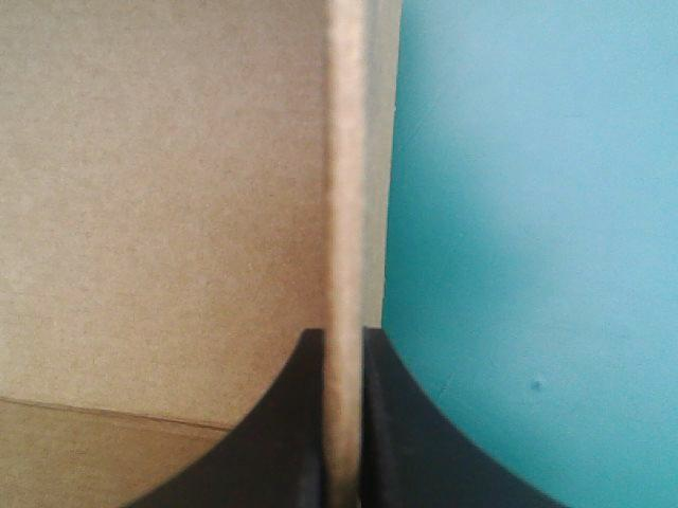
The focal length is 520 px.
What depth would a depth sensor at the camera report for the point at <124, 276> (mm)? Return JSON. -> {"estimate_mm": 166}
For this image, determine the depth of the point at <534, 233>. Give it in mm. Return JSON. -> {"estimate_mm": 205}
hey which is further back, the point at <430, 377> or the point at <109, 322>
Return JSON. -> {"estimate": "point at <430, 377>"}
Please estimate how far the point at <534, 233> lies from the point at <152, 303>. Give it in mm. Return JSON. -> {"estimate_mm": 142}
